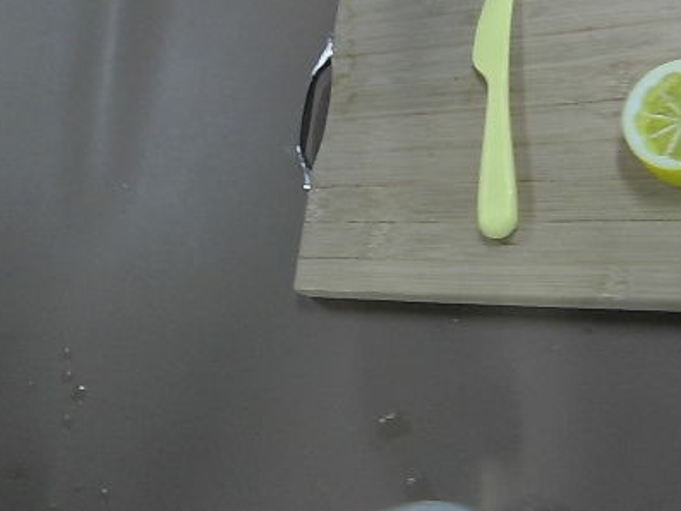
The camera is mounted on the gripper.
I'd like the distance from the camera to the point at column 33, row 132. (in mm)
658

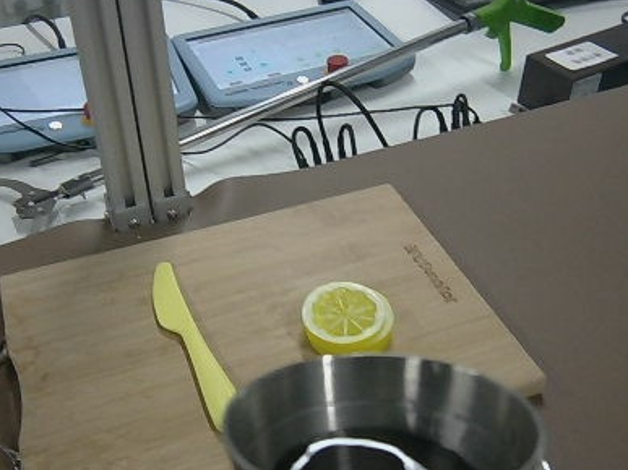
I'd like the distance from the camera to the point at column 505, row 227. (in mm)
639

